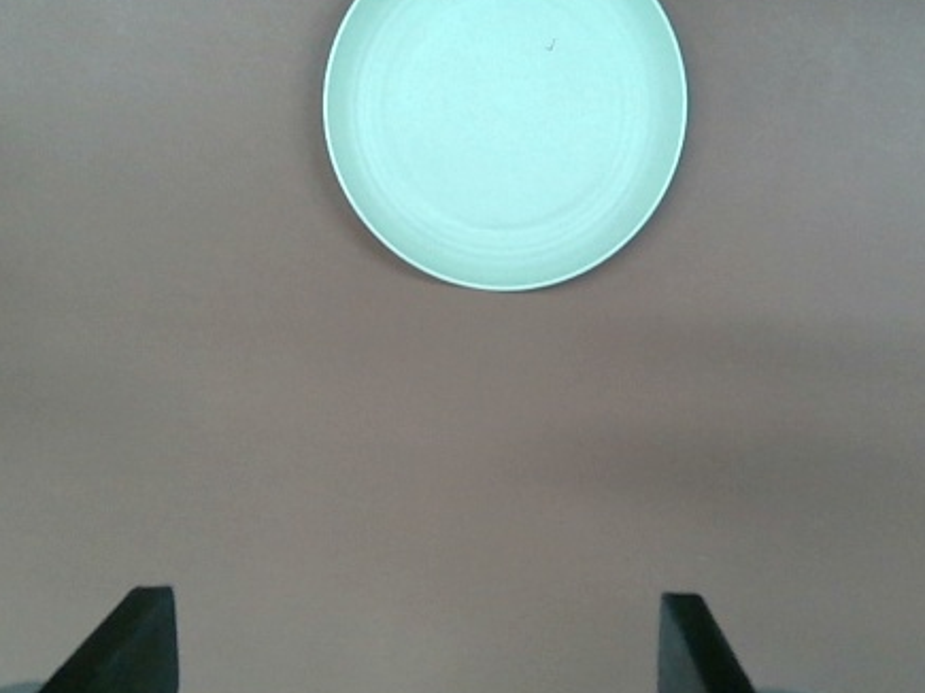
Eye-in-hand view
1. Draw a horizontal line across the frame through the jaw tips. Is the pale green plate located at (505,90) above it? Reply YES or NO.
YES
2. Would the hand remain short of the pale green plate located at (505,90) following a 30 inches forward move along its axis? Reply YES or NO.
NO
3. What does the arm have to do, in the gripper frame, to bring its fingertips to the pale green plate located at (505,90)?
right by 0.031 meters, up by 0.158 meters, forward by 0.382 meters
